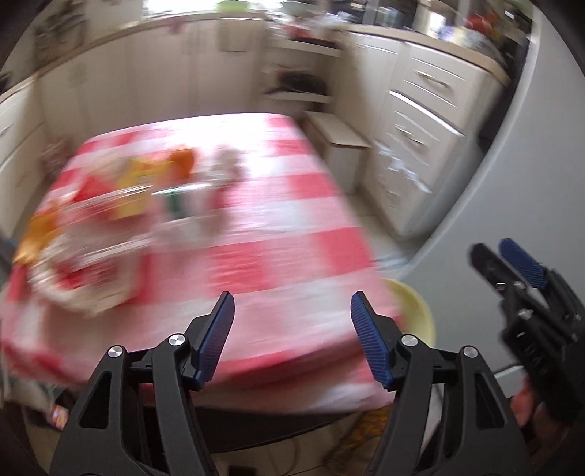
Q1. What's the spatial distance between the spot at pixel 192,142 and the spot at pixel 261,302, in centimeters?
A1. 31.3

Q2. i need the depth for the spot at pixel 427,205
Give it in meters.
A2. 0.667

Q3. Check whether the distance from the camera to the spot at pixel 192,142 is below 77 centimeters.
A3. Yes

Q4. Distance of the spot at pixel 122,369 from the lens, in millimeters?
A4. 51

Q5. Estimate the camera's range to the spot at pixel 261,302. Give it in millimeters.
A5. 180

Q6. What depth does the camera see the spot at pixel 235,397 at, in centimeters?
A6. 14.9

